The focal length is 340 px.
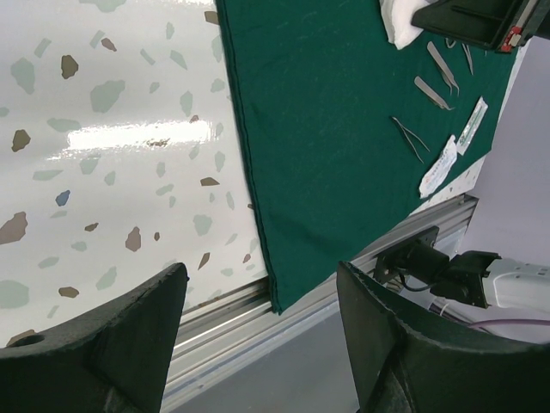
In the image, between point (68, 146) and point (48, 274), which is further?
point (48, 274)

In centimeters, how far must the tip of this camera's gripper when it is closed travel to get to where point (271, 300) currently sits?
25.8

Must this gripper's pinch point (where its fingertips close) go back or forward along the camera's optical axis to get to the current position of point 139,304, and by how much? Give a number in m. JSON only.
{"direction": "back", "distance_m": 0.052}

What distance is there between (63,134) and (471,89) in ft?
1.842

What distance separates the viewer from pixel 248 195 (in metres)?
0.310

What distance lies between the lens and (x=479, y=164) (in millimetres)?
707

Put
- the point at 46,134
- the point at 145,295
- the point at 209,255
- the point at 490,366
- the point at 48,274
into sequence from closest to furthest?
the point at 490,366
the point at 145,295
the point at 46,134
the point at 48,274
the point at 209,255

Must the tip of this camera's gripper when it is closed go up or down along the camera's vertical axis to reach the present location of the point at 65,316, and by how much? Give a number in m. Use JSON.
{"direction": "down", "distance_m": 0.053}

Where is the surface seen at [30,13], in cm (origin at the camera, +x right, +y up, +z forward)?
(-12.5, 9.7, 16.5)

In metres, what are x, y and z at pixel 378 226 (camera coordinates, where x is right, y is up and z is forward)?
(0.146, -0.026, 0.498)

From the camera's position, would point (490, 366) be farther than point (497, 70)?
No

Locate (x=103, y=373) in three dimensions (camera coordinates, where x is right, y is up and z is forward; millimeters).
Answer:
(-40, -37, 75)

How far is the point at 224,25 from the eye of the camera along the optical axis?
22.7cm

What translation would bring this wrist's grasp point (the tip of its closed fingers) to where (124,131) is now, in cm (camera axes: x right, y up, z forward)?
(-9.4, 7.5, 6.8)

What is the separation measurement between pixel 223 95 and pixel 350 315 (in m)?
0.192

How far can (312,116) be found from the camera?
1.047ft

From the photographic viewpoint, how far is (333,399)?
67.3 cm

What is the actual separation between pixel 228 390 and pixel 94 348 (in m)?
0.392

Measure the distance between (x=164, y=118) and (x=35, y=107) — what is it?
2.88 inches

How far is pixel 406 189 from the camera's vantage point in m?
0.514

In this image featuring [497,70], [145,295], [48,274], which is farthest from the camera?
[497,70]

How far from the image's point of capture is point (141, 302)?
0.319 feet

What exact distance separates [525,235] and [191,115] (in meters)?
0.779

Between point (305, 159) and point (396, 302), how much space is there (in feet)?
0.830

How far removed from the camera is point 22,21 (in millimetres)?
165

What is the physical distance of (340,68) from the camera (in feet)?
1.044

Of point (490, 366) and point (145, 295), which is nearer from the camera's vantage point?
point (490, 366)
